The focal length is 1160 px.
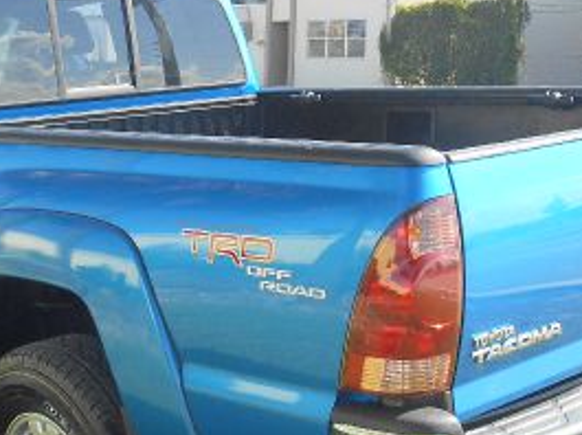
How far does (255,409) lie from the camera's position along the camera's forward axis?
2752 millimetres

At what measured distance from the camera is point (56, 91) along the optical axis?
4.59 meters

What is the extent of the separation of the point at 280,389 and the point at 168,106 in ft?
8.15

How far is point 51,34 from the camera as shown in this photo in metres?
4.57

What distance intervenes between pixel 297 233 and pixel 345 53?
4395cm

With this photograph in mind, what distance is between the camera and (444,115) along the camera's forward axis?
4918mm

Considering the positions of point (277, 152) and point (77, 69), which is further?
point (77, 69)

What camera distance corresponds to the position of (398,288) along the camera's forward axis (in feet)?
8.28

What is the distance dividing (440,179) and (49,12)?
98.3 inches

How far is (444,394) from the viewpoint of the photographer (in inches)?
104

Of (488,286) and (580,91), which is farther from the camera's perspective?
(580,91)

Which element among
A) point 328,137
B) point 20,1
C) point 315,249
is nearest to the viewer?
point 315,249

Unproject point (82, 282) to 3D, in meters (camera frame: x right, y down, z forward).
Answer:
(-0.57, 0.18, 3.11)

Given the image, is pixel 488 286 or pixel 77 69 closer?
pixel 488 286

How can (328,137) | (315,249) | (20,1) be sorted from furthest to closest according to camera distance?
(328,137) → (20,1) → (315,249)

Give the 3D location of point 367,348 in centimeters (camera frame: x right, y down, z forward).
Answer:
(17, 29, 257)

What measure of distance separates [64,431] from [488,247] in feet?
4.52

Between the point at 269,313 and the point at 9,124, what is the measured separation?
2.02 meters

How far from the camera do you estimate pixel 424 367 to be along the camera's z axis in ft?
8.48

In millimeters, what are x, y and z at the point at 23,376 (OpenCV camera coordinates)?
(-784, 466, 3328)

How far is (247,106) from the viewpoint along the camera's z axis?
5421mm

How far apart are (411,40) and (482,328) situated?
118ft

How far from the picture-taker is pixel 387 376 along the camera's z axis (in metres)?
2.58
